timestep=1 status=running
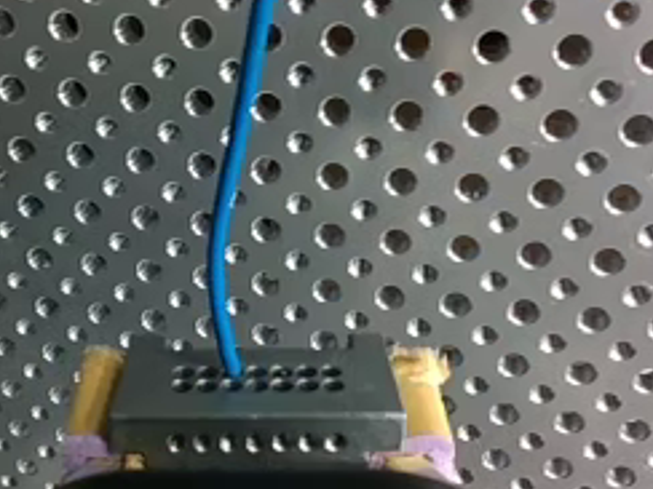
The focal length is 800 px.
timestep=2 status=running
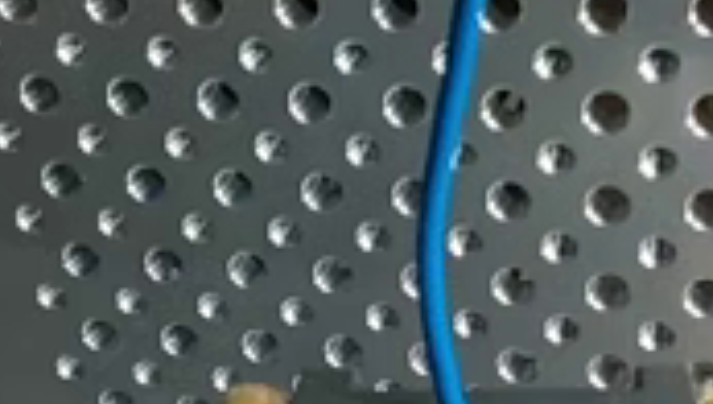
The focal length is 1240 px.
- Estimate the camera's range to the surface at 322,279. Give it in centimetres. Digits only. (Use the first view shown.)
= 25.9
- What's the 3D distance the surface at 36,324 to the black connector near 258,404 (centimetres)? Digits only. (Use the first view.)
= 19.1
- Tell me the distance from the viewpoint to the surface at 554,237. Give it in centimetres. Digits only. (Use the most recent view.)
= 25.5
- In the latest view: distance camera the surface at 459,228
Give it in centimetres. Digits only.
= 25.7
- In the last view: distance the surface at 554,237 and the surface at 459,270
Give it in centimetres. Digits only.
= 2.2
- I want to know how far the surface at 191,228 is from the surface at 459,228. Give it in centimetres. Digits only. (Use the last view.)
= 6.2
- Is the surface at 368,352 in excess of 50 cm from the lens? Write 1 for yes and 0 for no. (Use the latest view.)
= 0
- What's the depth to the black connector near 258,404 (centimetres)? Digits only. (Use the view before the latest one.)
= 12.0
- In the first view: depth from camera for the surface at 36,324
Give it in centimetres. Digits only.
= 28.5
